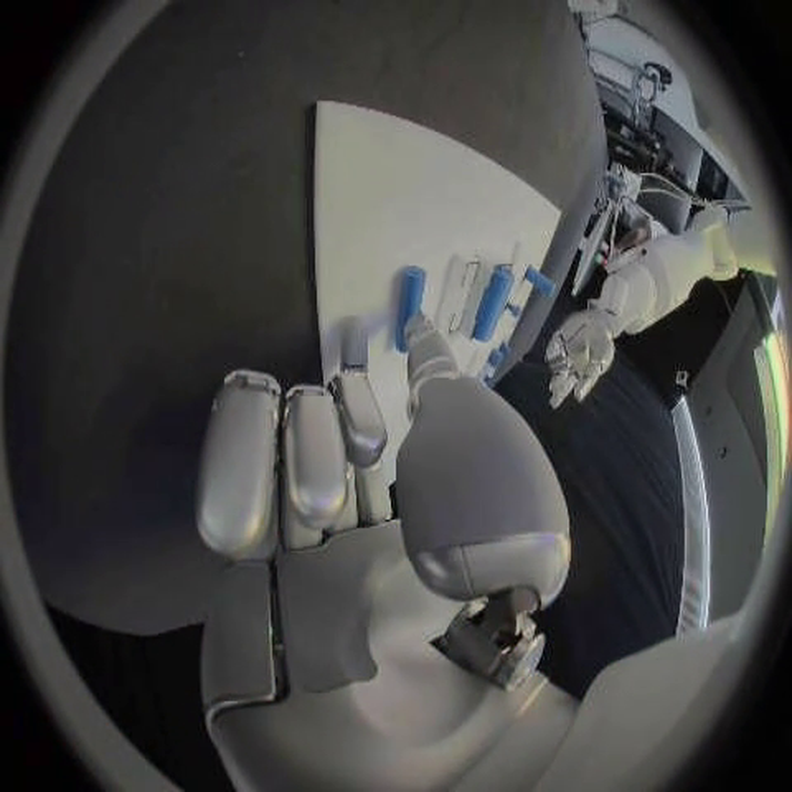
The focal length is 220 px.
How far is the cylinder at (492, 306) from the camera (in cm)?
18.1
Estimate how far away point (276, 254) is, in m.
0.08
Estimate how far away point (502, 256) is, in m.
0.20
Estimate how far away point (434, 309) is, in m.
0.18
